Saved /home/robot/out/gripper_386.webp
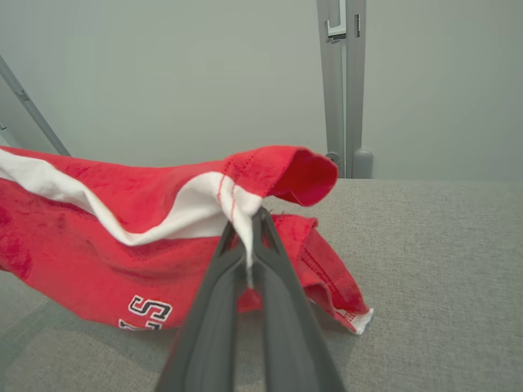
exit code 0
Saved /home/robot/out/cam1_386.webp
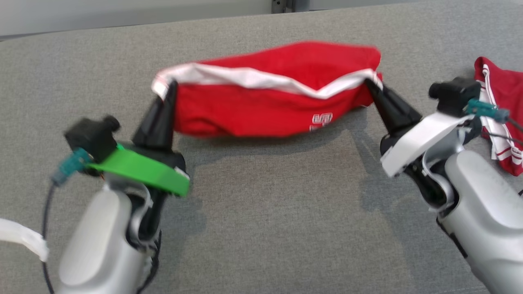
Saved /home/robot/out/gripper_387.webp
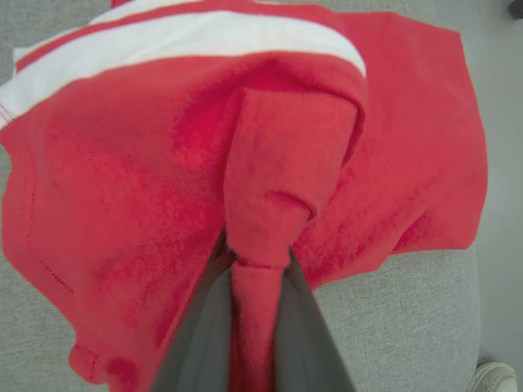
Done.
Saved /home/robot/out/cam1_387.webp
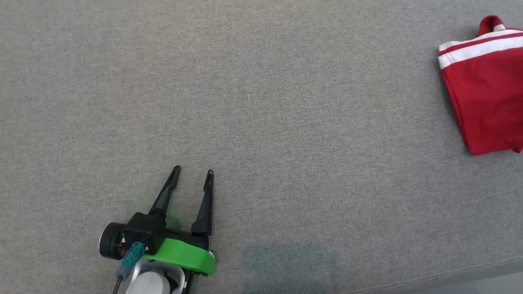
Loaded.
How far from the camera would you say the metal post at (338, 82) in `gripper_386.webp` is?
53.5 cm
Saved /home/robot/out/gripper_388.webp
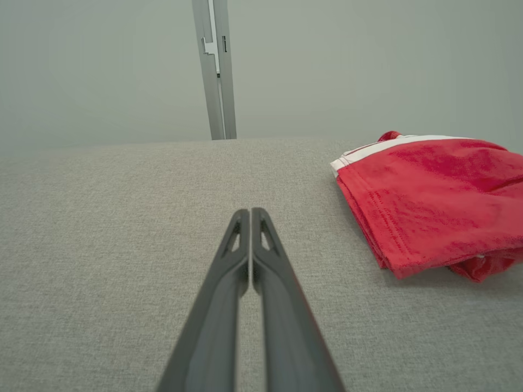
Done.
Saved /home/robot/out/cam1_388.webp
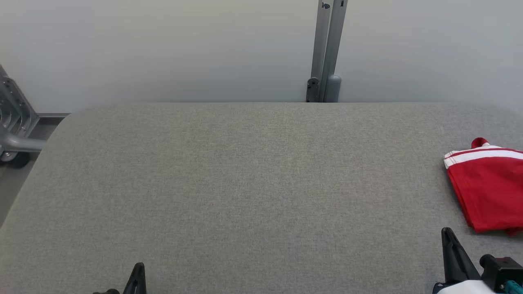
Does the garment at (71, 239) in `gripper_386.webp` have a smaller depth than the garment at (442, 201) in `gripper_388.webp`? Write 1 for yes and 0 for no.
1
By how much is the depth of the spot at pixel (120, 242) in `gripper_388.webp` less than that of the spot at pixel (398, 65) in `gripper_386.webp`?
24.0 cm
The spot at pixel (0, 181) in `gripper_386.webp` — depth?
17.5 cm
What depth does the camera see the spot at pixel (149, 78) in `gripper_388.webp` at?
67.3 cm
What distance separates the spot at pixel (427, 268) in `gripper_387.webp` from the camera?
18.4 cm
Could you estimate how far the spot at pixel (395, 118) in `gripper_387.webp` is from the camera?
15.3 cm
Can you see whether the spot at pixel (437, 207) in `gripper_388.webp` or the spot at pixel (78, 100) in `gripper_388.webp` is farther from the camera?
the spot at pixel (78, 100) in `gripper_388.webp`
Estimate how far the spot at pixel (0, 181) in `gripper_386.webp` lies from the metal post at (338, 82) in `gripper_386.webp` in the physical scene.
53.7 cm
